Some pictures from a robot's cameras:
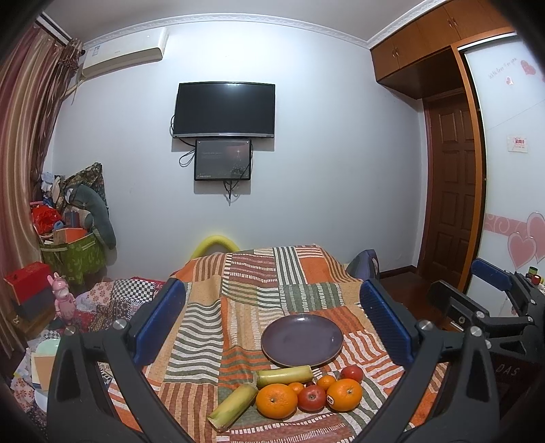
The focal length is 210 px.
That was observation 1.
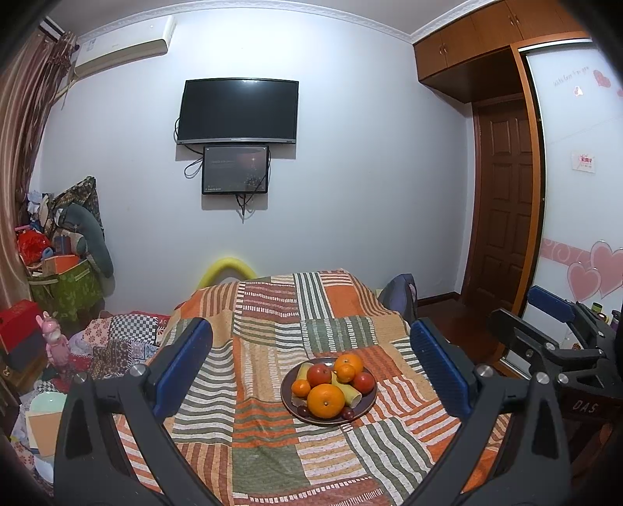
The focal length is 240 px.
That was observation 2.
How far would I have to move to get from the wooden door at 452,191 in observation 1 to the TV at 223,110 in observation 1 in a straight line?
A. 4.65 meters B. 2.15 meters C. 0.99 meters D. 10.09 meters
B. 2.15 meters
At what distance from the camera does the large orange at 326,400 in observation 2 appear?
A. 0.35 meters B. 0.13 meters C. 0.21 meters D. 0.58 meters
A. 0.35 meters
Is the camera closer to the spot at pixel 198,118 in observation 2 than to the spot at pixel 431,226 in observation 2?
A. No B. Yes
B. Yes
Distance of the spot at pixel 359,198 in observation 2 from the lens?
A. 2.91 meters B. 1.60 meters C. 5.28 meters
B. 1.60 meters
